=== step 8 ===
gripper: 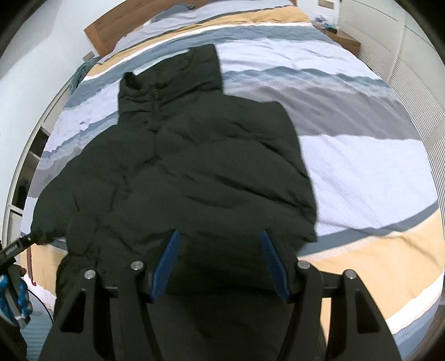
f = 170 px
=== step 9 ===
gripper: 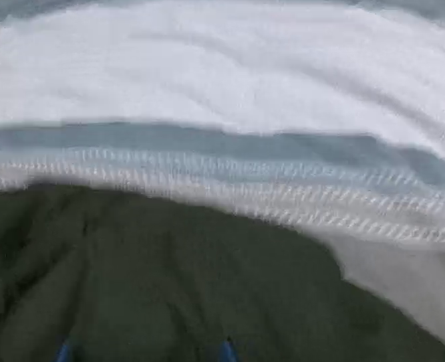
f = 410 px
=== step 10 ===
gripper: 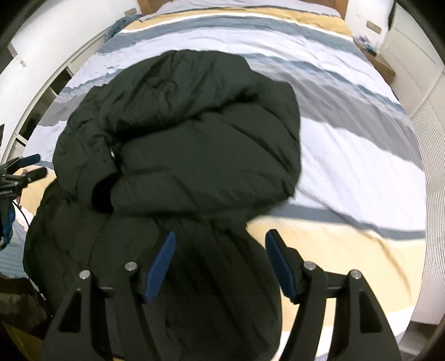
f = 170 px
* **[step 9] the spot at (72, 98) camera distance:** 43.8 cm
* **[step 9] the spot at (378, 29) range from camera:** 48.8 cm
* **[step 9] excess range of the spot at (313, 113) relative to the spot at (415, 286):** 12.9 cm
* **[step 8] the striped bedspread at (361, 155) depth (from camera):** 22.9 cm
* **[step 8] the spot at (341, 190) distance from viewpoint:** 21.8 cm
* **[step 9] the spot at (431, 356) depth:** 18.0 cm
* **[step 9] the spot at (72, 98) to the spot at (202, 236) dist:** 31.6 cm
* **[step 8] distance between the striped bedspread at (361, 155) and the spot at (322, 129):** 9.1 cm
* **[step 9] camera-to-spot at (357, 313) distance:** 18.2 cm
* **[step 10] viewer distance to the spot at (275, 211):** 23.0 cm
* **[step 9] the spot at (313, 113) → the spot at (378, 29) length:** 20.9 cm
